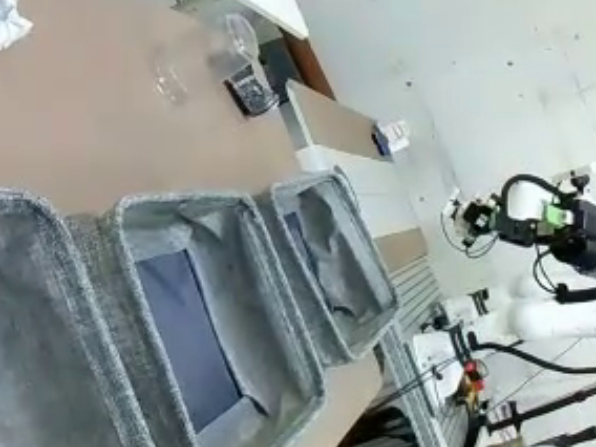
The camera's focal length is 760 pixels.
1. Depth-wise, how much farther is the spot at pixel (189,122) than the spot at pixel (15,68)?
0.30 meters.
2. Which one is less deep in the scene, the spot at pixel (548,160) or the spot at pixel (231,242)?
The spot at pixel (231,242).
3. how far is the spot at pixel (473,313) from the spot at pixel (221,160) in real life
1.98 meters.
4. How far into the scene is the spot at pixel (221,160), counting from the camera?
0.92 meters.
